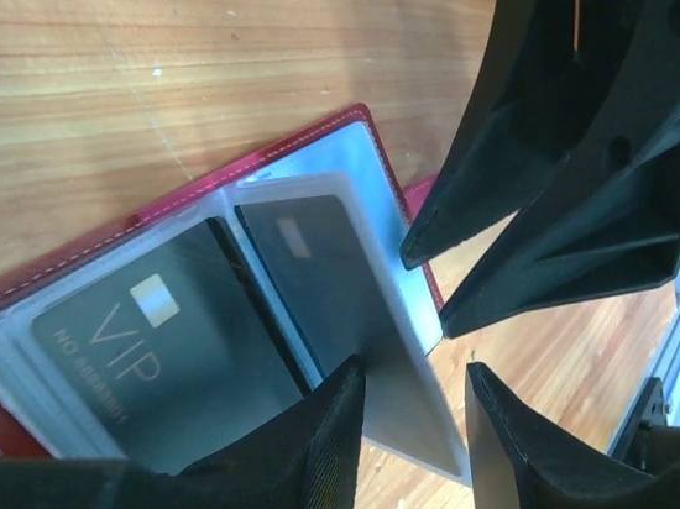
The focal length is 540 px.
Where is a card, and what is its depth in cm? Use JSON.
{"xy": [160, 340], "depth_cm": 12.9}
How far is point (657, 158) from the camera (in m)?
0.152
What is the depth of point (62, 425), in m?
0.112
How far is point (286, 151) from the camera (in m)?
0.172
